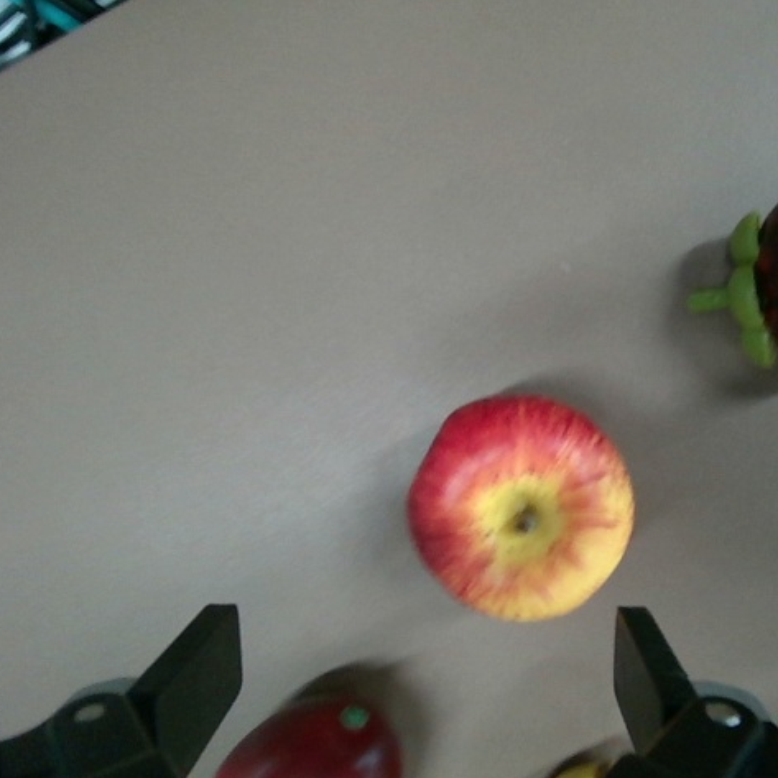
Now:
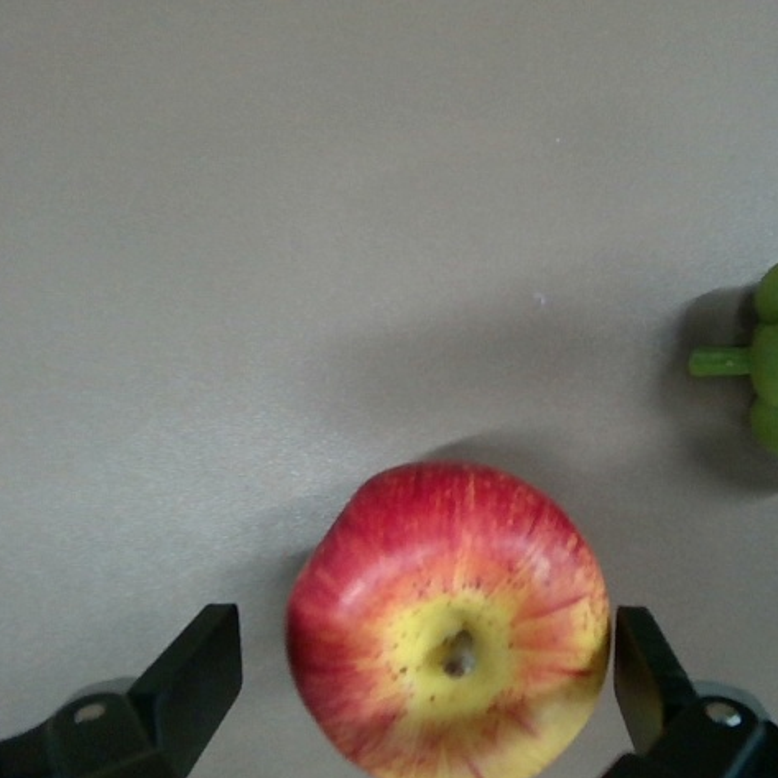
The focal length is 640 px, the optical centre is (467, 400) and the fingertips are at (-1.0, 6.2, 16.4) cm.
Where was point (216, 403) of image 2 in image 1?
[334, 377]
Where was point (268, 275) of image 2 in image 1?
[359, 277]
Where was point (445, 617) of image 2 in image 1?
[514, 496]
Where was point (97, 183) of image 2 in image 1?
[227, 228]
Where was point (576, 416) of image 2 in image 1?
[604, 354]
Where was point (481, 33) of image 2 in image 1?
[495, 66]
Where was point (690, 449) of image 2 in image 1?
[697, 369]
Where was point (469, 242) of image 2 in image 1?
[506, 231]
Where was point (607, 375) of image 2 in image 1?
[625, 320]
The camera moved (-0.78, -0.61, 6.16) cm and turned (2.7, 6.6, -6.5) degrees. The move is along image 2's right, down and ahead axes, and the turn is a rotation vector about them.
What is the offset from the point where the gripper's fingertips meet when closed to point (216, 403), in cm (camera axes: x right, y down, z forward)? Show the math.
In image 1: (334, 377)
Lens distortion: small
With the camera's turn undone = (334, 377) rotated by (-2.7, -6.6, 6.5) degrees = (257, 387)
Disparity in x = 257 - 216 = 41 px
Pixels from centre = 257 - 467 = -210 px
Depth = (focal length * move right - pixels from centre * move ahead) / disparity = (640 * (-0.78) - (-210) * 6.16) / 41 = (-499.2 - (-1293.6)) / 41 = 794.4 / 41 = 19.4 cm
Right of the camera = (x - centre x) * depth / focal length = (216 - 467) * 19.4 / 640 = -7.6 cm
Down from the camera = (y - centre y) * depth / focal length = (403 - 400) * 19.4 / 640 = 0.1 cm
Offset = (right, down, depth) - fingertips = (-7.6, 0.1, 19.4) - (-1.0, 6.2, 16.4) = (-6.6, -6.1, 3.0) cm
Between the fingers? no
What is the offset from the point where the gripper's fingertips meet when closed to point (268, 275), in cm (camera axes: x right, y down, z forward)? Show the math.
In image 1: (359, 277)
Lens distortion: small
With the camera's turn undone = (359, 277) rotated by (-2.7, -6.6, 6.5) degrees = (296, 289)
Disparity in x = 296 - 268 = 28 px
Pixels from centre = 296 - 467 = -171 px
Depth = (focal length * move right - pixels from centre * move ahead) / disparity = (640 * (-0.78) - (-171) * 6.16) / 28 = (-499.2 - (-1053.36)) / 28 = 554.16 / 28 = 19.8 cm
Right of the camera = (x - centre x) * depth / focal length = (268 - 467) * 19.8 / 640 = -6.2 cm
Down from the camera = (y - centre y) * depth / focal length = (275 - 400) * 19.8 / 640 = -3.9 cm
Offset = (right, down, depth) - fingertips = (-6.2, -3.9, 19.8) - (-1.0, 6.2, 16.4) = (-5.2, -10.1, 3.4) cm
Between the fingers? no
